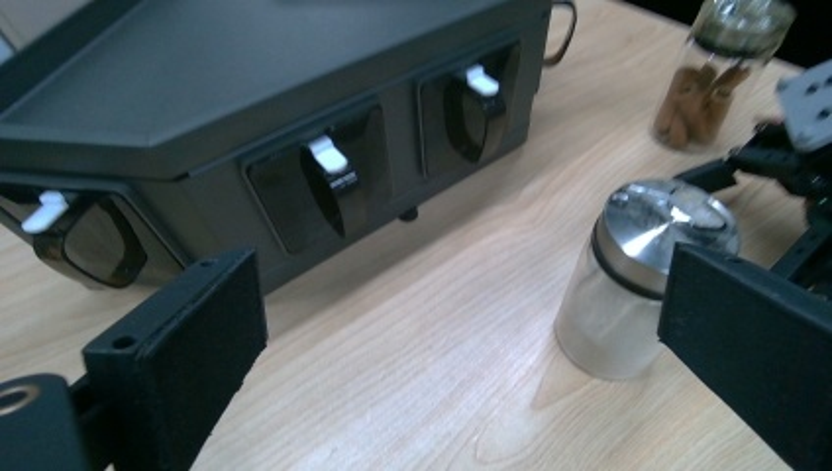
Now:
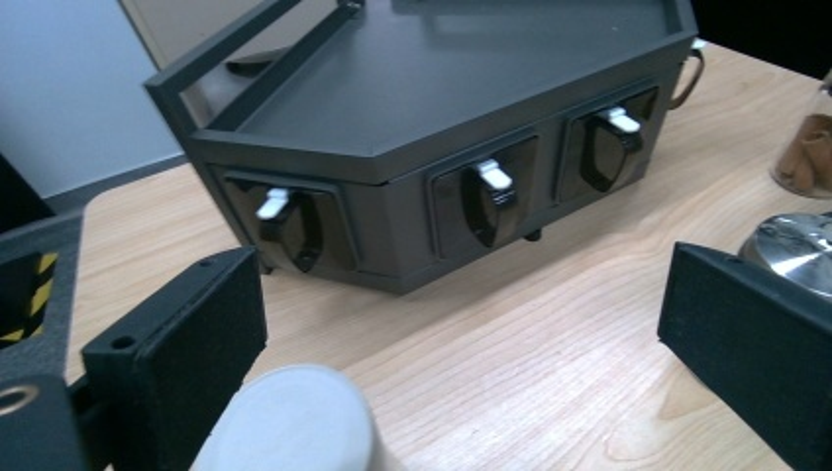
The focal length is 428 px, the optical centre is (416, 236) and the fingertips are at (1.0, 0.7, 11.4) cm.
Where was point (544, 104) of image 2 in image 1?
[384, 67]
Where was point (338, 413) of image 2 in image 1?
out of view
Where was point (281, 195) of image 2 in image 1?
[56, 200]
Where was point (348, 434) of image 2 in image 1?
out of view
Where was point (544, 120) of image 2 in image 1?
[388, 85]
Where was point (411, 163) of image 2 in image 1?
[212, 150]
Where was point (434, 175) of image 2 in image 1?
[248, 162]
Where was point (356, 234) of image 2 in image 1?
[179, 237]
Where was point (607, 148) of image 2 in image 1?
[474, 112]
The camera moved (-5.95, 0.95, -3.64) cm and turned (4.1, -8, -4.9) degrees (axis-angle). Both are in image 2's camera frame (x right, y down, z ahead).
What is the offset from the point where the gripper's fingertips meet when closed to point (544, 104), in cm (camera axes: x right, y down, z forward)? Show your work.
Match in image 1: (384, 67)
Lens distortion: small
Without the rotation = (384, 67) rotated by (-4.1, 8, 4.9) degrees = (457, 102)
Shift in x = 457 - 544 = -87 px
Pixels from centre = 457 - 416 = 41 px
Depth = (focal length * move right - pixels from centre * move ahead) / shift = (428 * (-5.95) - 41 * (-3.64)) / (-87) = (-2546.6 - (-149.24)) / (-87) = -2397.36 / (-87) = 27.6 cm
Right of the camera = (x - centre x) * depth / focal length = (544 - 416) * 27.6 / 428 = 8.3 cm
Down from the camera = (y - centre y) * depth / focal length = (104 - 236) * 27.6 / 428 = -8.5 cm
Offset = (right, down, depth) - fingertips = (8.3, -8.5, 27.6) - (1.0, 0.7, 11.4) = (7.3, -9.2, 16.2) cm
Is that point where the fingertips would close? no
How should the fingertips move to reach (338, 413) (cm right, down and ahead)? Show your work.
Match in image 1: out of view, so can't triangulate
Depth by eye ≈ 14.1 cm
Right of the camera = (x - centre x) * depth / focal length = (338 - 416) * 14.1 / 428 = -2.6 cm
Down from the camera = (y - centre y) * depth / focal length = (413 - 236) * 14.1 / 428 = 5.8 cm
Offset = (right, down, depth) - fingertips = (-2.6, 5.8, 14.1) - (1.0, 0.7, 11.4) = (-3.6, 5.1, 2.7) cm
Is that point where the fingertips would close? no
